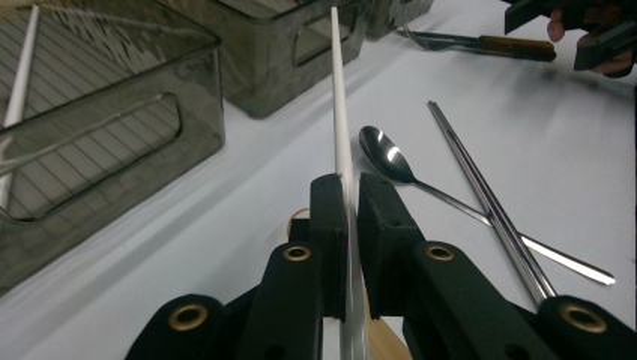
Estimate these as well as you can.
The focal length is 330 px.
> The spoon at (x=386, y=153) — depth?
0.223 m.
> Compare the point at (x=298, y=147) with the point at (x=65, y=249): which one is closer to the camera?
Pretty sure it's the point at (x=65, y=249).
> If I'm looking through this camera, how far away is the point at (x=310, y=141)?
It's 0.243 m away.
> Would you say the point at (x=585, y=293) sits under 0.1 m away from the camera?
No.
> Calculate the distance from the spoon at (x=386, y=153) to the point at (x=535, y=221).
roughly 0.117 m
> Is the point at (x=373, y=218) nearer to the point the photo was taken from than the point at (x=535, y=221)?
Yes.
